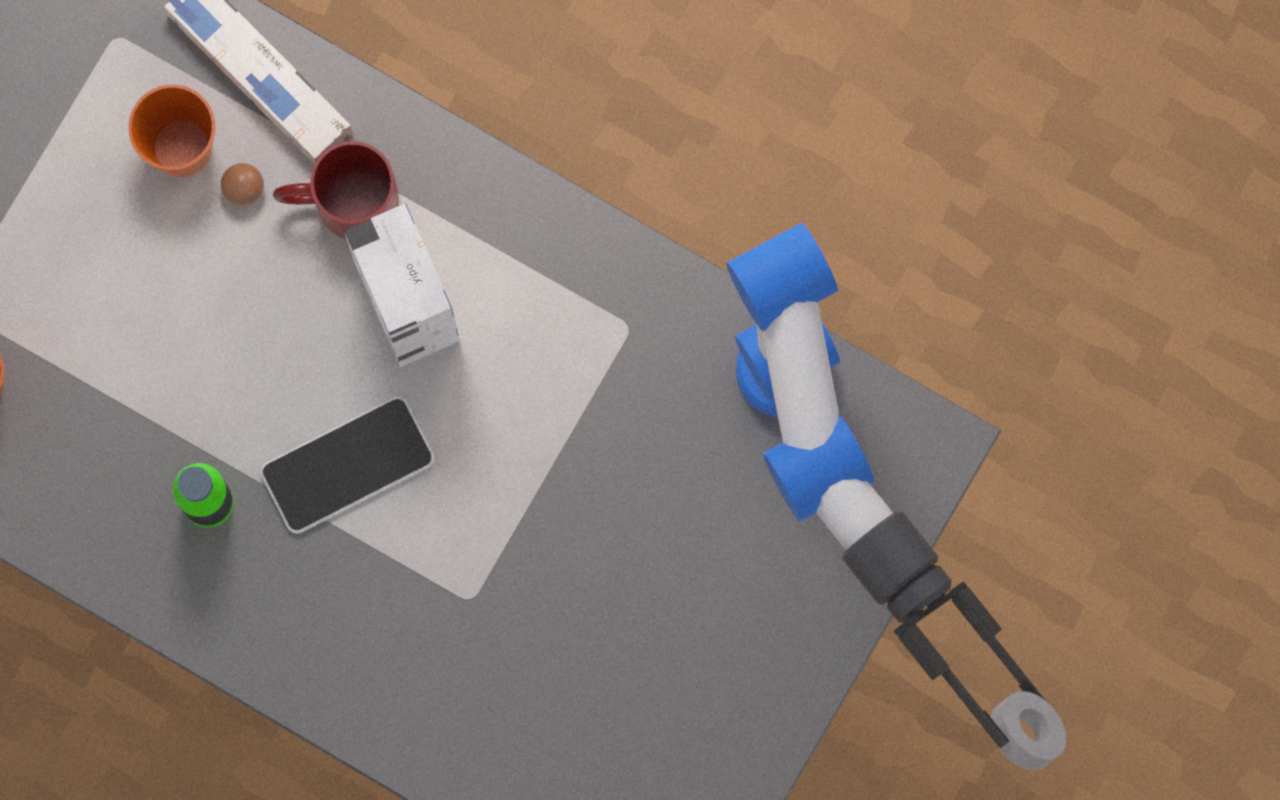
Report the depth value at the ball at (242, 184). Use meters. No need to be exact.
=> 4.3 m.
The box at (403, 284) — depth, in meters? No need to be exact.
=> The depth is 4.1 m.
From the camera, how far is the mug at (346, 186), in meters? No need to be exact.
=> It's 4.3 m away.
The spot at (1109, 761) is how far from the camera, in meters? No need to be exact.
=> Approximately 4.9 m.
Please tell me whether the spot at (1047, 730) or the spot at (203, 770) is farther from the camera.
=> The spot at (203, 770).
What's the depth to the spot at (355, 437), in meters? No need to be exact.
=> 4.3 m, roughly.
Tell me if the spot at (737, 362) is beyond 3 m from the camera. True or false?
=> True
What's the distance to the spot at (232, 411) from the camera position, in meters? No need to be exact.
=> It's about 4.3 m away.
